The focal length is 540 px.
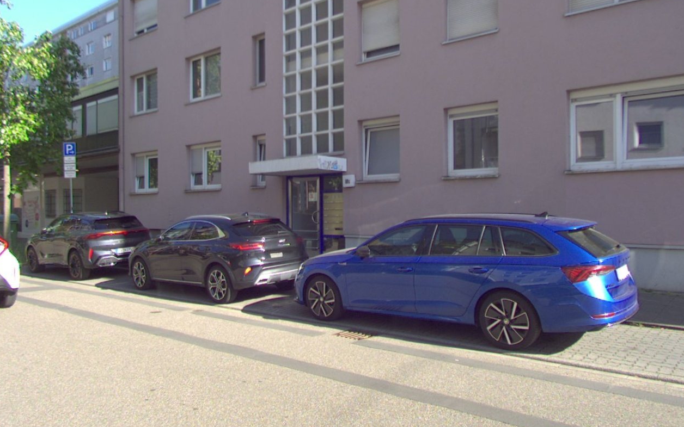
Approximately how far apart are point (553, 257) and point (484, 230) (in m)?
0.83

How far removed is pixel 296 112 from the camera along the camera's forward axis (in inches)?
560

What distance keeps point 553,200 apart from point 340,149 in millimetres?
5323

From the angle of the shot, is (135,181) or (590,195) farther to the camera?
(135,181)

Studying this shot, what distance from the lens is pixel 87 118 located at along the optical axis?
2544 centimetres

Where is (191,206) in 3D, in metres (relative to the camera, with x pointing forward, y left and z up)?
(16.85, 4.75, 0.22)

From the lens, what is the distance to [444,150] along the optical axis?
1147 centimetres

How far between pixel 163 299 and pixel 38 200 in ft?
75.2

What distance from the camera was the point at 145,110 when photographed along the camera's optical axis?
18871mm

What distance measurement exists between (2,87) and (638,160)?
18.2 m

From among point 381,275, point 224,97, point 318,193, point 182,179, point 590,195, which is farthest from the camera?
point 182,179

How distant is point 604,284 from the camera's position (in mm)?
5711

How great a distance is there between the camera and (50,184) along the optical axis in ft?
91.4

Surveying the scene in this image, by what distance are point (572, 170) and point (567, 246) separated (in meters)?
4.40

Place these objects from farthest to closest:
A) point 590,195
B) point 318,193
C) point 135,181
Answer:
point 135,181 → point 318,193 → point 590,195

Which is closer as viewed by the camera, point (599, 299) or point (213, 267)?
point (599, 299)

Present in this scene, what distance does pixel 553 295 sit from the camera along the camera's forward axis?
5829 mm

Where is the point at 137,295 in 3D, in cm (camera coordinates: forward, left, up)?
(1065, 409, -158)

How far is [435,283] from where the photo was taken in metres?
6.62

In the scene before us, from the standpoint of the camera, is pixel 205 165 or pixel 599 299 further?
pixel 205 165

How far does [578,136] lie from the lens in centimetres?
1009

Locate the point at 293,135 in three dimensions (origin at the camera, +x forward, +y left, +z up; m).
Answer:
(14.22, 1.29, 1.99)

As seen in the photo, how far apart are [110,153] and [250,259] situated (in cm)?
1335
